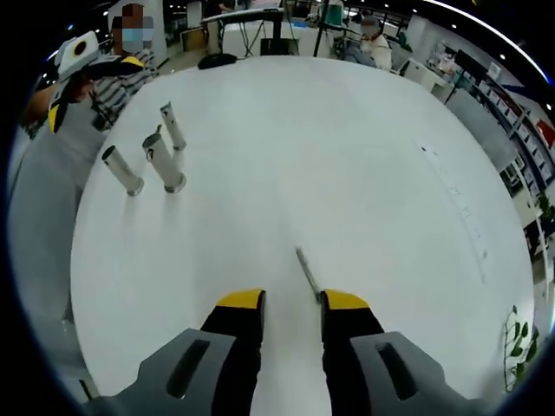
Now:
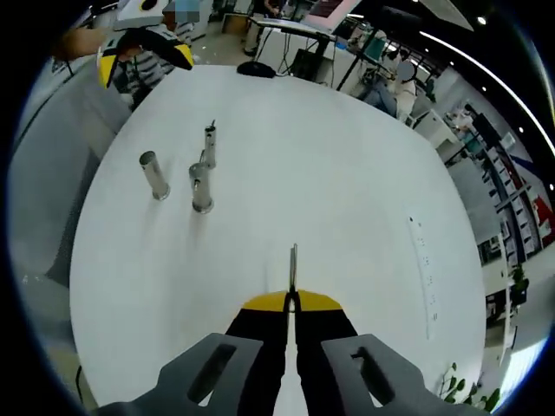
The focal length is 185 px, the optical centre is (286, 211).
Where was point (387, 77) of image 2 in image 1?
[357, 40]
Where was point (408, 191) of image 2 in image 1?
[411, 123]
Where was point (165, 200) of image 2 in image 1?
[139, 194]
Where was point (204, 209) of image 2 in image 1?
[176, 187]
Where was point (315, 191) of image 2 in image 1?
[301, 137]
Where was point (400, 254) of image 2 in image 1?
[425, 186]
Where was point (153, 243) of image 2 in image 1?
[132, 239]
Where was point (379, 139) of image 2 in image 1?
[362, 84]
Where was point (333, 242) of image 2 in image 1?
[338, 184]
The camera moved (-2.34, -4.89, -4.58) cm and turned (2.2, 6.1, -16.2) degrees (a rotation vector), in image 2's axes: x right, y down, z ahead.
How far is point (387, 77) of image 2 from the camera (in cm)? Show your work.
Match in image 1: (357, 40)
Lens distortion: too large to triangulate
Depth by eye ≈ 148.2 cm
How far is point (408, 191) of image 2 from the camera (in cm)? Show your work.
Match in image 1: (411, 123)
Lens distortion: too large to triangulate
Depth by eye ≈ 37.4 cm
